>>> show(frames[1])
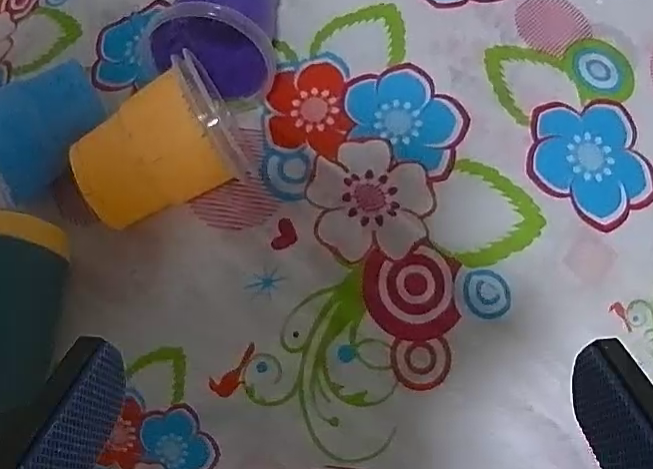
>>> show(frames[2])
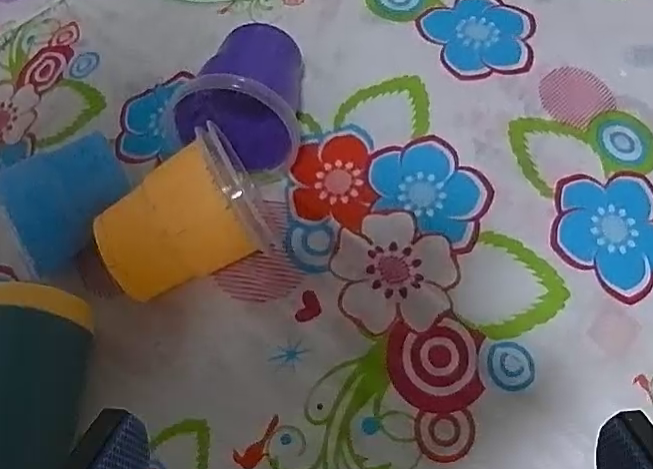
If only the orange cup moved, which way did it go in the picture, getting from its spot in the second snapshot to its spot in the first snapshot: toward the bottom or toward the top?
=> toward the top
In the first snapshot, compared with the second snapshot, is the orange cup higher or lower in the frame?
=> higher
